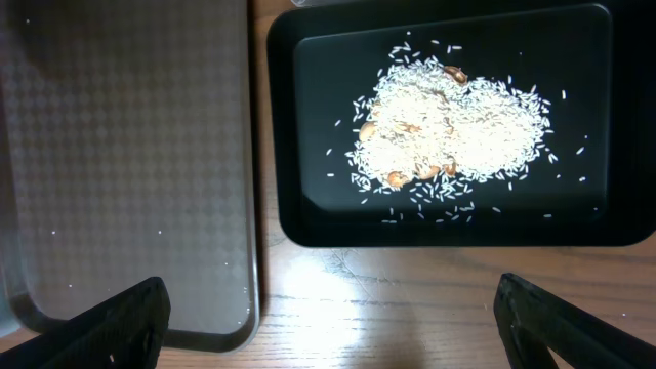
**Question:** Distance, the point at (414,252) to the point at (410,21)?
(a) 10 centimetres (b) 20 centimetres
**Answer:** (b)

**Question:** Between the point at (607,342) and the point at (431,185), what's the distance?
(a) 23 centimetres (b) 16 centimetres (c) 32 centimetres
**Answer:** (a)

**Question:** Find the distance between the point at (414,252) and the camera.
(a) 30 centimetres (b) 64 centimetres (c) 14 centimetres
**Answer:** (a)

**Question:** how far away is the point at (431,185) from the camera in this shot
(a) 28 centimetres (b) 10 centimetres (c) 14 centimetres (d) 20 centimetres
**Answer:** (a)

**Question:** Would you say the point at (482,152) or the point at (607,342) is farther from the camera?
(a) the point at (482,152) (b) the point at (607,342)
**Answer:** (a)

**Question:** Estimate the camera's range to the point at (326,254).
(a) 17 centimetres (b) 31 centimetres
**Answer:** (b)

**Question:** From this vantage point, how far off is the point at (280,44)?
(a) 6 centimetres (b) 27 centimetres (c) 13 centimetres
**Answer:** (b)

